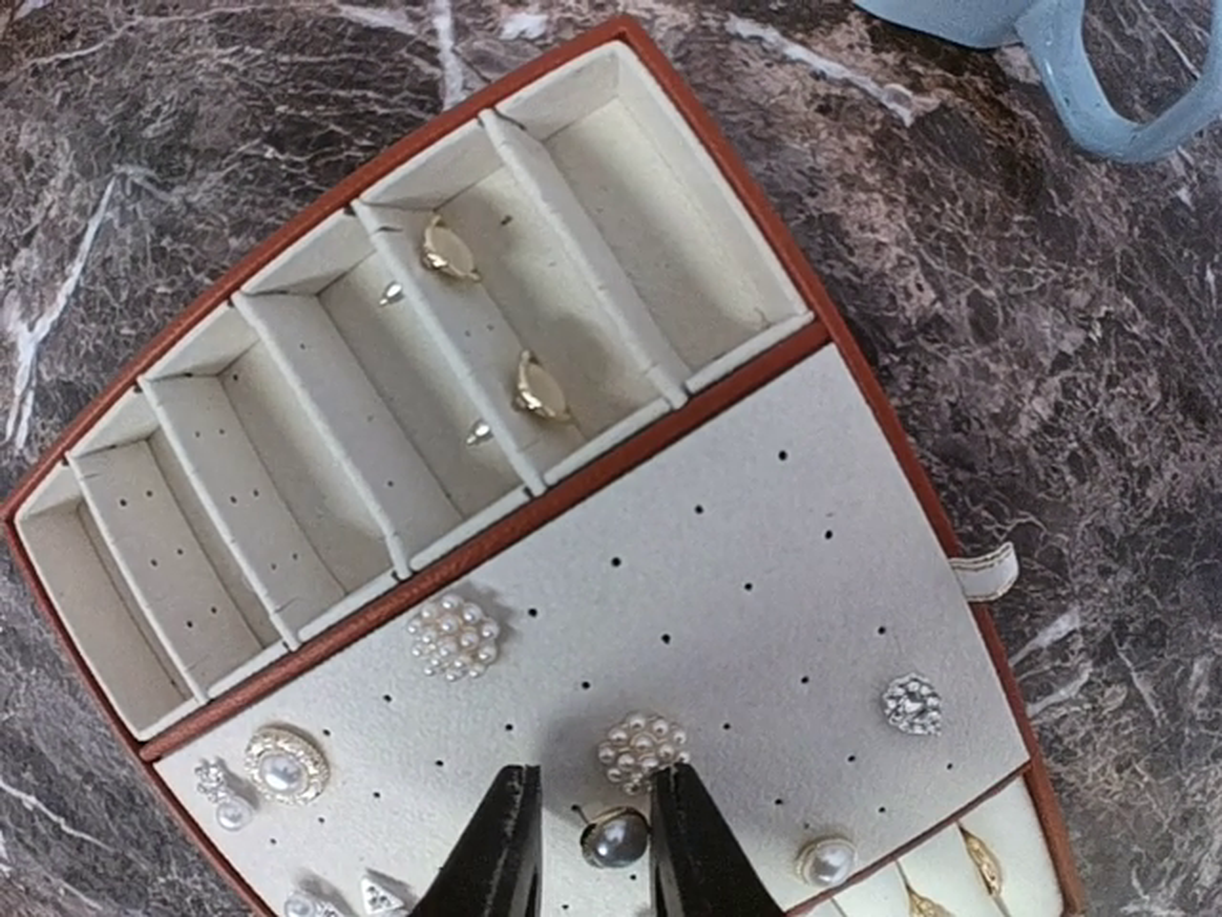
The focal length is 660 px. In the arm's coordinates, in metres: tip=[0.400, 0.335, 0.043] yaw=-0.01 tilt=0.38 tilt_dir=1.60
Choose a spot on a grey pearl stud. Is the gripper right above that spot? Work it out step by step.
Grey pearl stud: at (615, 837)
Spot straight below the gripper: (596, 779)
Error right in the image ~ 0.003 m
Error up in the image ~ -0.008 m
Image right, in the arm's axes = (cos(yaw), sin(yaw)) = (cos(-0.01), sin(-0.01)) = (1.000, -0.010)
Image up, in the arm's axes = (-sin(yaw), cos(yaw)) = (0.010, 1.000)
Move = error right * image right + error up * image up = 0.003 * (1.000, -0.010) + (-0.008) * (0.010, 1.000) = (0.003, -0.008) m
New position = tip + move = (0.400, 0.335) + (0.003, -0.008) = (0.403, 0.327) m
Distance to move = sqrt(0.003**2 + (-0.008)**2) = 0.009 m
Lined up (within 0.02 m)? 0.009 < 0.02, so yes
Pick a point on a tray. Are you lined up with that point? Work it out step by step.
Tray: at (802, 554)
Spot straight below the gripper: (596, 779)
Error right in the image ~ 0.031 m
Error up in the image ~ 0.037 m
Image right, in the arm's axes = (cos(yaw), sin(yaw)) = (cos(-0.01), sin(-0.01)) = (1.000, -0.010)
Image up, in the arm's axes = (-sin(yaw), cos(yaw)) = (0.010, 1.000)
Move = error right * image right + error up * image up = 0.031 * (1.000, -0.010) + 0.037 * (0.010, 1.000) = (0.031, 0.037) m
New position = tip + move = (0.400, 0.335) + (0.031, 0.037) = (0.431, 0.372) m
Distance to move = sqrt(0.031**2 + 0.037**2) = 0.048 m
Lined up (within 0.02 m)? 0.048 >= 0.02, so no
